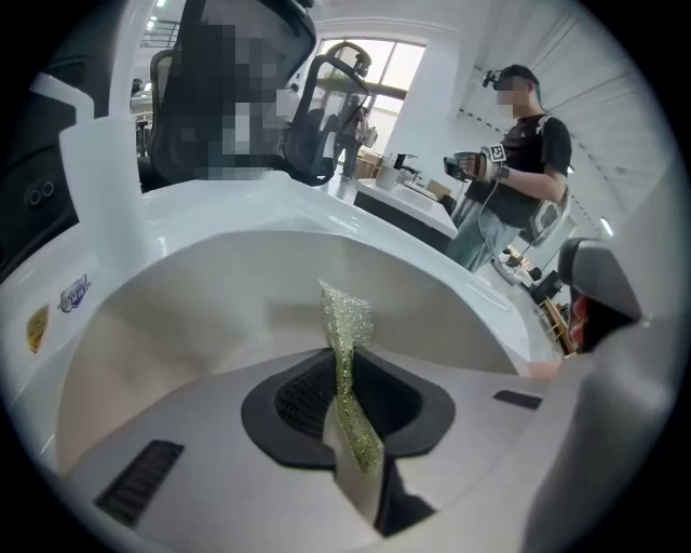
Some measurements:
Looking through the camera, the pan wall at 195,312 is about 102 mm away.
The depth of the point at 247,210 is 168 mm.
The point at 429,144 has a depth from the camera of 2892 mm.
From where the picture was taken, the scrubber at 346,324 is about 107 mm away.
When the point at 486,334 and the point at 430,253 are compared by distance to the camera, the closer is the point at 486,334.
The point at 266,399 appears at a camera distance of 51 mm.
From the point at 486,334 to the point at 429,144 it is 4462 mm.
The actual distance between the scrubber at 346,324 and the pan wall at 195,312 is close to 121 mm.
